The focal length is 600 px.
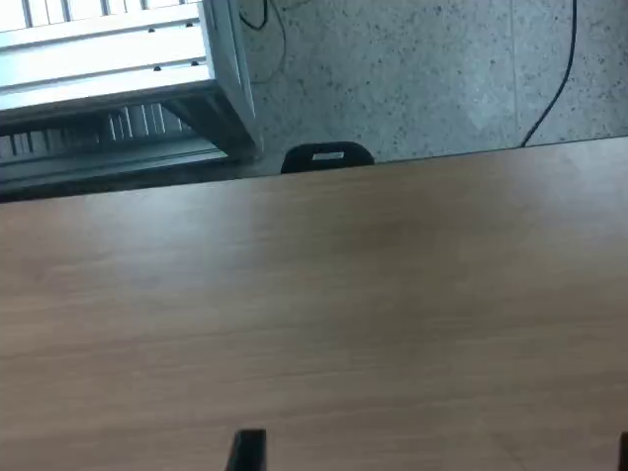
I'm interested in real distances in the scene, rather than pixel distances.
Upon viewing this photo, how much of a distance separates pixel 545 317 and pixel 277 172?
0.778 metres

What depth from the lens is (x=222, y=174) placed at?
48.91 inches

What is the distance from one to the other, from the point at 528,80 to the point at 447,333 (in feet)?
2.885

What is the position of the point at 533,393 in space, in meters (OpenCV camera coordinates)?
(0.201, 0.145, 0.558)

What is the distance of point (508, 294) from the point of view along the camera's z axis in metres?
0.553

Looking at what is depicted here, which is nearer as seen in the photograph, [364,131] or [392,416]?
[392,416]

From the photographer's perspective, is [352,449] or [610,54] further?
[610,54]

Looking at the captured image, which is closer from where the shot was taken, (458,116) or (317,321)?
(317,321)

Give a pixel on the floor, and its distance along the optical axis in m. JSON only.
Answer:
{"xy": [441, 67], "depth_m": 1.251}

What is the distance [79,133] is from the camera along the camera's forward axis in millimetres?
1084

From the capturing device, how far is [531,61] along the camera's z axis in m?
1.260

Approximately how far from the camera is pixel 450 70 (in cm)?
125.3

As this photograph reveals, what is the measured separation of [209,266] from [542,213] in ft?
0.999

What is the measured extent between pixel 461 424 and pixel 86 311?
13.95 inches

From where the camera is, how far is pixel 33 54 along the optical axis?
46.3cm

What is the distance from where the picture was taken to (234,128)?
0.746 metres

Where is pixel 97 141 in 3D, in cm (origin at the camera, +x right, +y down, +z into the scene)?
(-38.6, -16.7, 108.6)

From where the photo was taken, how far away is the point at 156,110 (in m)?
1.097
